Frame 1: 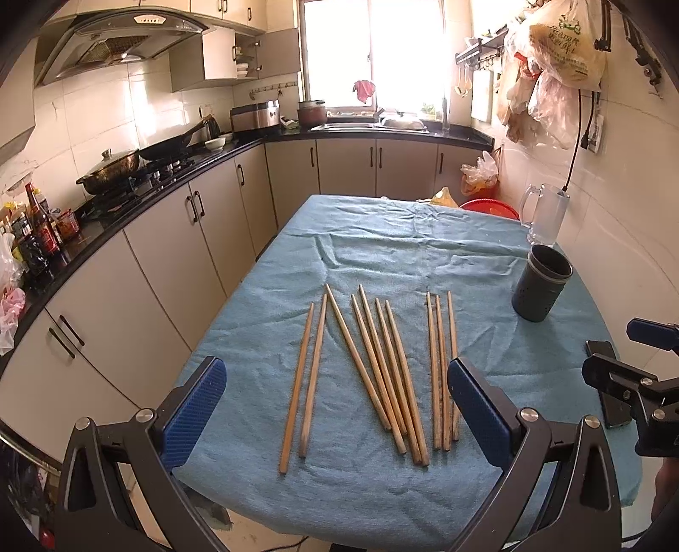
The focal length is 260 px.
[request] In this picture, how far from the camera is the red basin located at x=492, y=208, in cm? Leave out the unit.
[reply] 93.1
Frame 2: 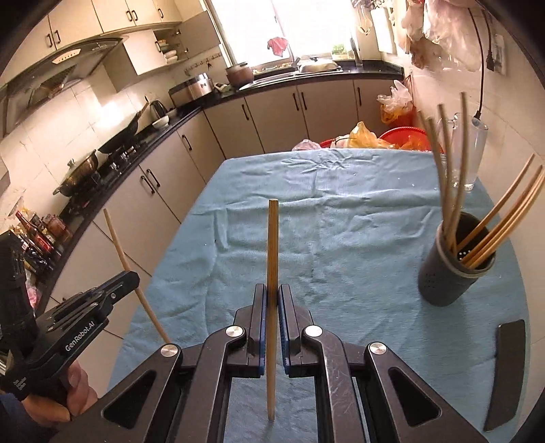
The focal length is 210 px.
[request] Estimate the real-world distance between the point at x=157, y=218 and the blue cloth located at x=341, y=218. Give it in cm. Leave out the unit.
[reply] 103.6
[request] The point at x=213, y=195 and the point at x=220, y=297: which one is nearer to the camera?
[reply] point at x=220, y=297
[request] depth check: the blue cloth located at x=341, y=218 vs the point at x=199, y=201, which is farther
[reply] point at x=199, y=201
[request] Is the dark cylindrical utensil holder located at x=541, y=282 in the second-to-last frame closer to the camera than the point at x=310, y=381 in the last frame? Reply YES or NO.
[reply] NO
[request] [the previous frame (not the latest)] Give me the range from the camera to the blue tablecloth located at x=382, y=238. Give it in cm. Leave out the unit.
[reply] 51.8
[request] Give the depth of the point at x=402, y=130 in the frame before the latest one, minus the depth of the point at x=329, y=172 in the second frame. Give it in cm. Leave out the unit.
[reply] 93.5
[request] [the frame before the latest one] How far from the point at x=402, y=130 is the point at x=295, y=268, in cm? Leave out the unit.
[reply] 136.6
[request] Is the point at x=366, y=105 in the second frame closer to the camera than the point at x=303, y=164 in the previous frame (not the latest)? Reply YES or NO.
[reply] YES
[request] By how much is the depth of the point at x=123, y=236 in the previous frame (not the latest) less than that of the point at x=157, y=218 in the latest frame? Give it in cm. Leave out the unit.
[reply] 40.2
